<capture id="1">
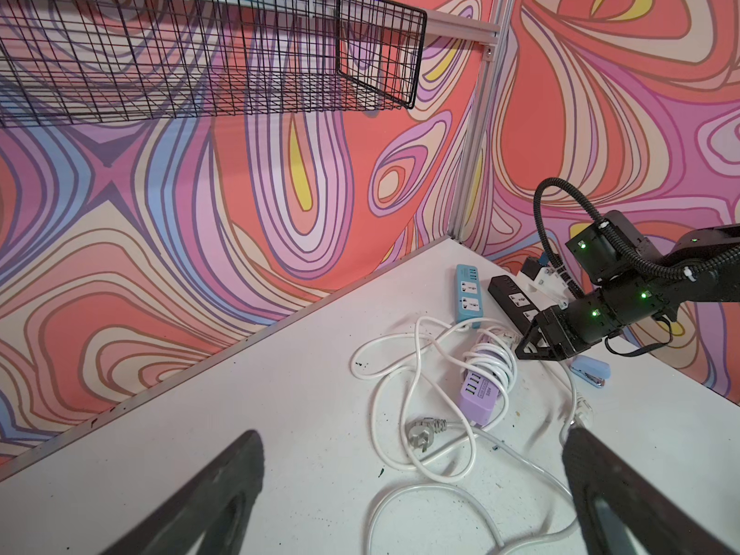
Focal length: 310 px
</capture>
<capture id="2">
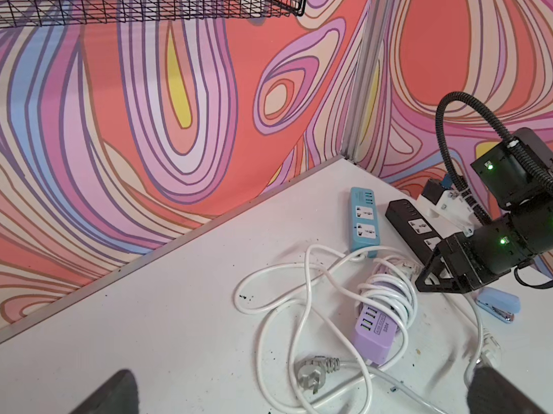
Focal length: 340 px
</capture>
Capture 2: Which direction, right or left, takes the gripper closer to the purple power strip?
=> Right.
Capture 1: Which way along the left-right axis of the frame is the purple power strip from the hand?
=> Right.
